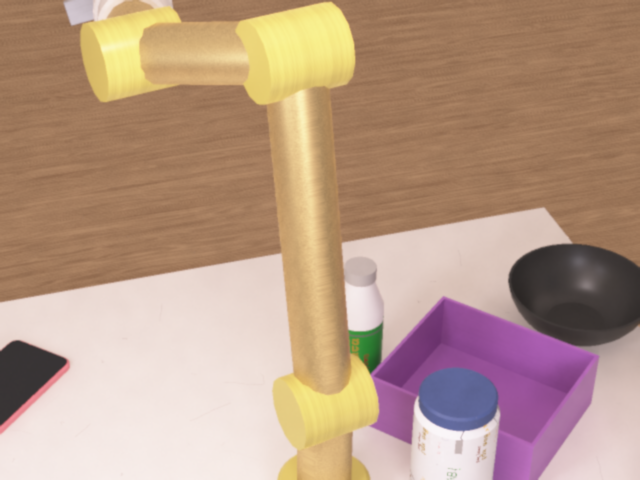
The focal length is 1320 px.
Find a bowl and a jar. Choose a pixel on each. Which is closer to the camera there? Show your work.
Bowl: pixel (577, 293), depth ≈ 141.7 cm
Jar: pixel (455, 427), depth ≈ 108.8 cm
Comparison: 108.8 < 141.7
Closer to the camera: jar
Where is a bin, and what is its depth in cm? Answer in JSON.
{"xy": [514, 370], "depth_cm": 131.7}
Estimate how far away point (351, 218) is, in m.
3.05
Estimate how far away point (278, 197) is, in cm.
100.8
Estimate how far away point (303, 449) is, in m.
1.11
